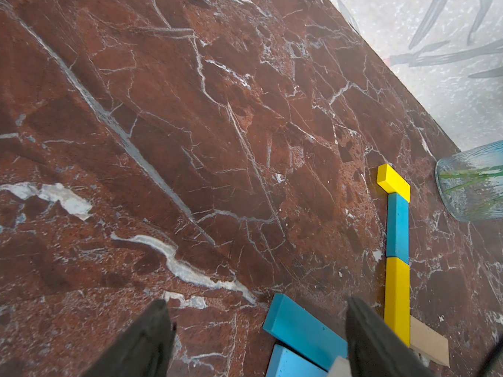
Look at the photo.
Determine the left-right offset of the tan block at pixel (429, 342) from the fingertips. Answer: 0.218 meters to the right
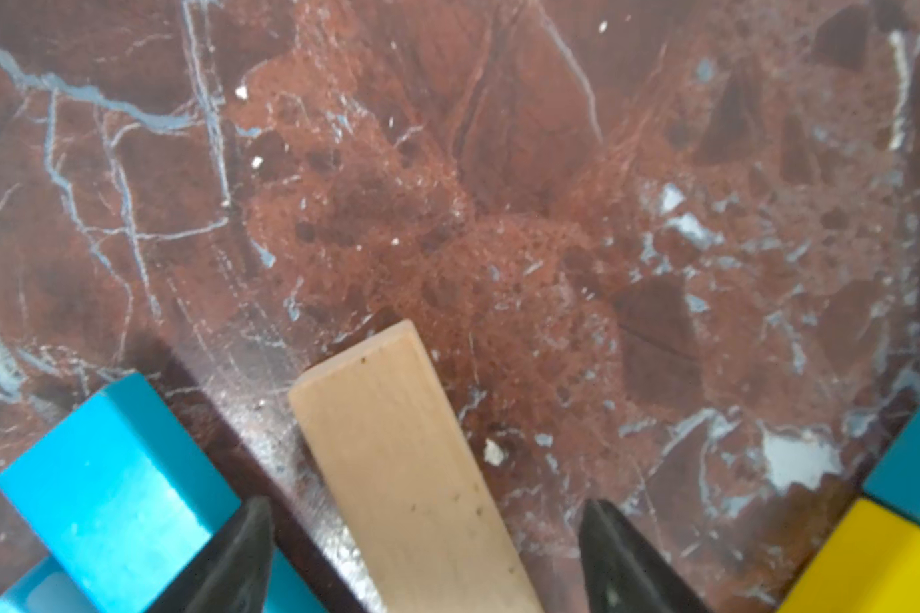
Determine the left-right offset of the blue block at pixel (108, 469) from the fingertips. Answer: 0.066 meters to the left
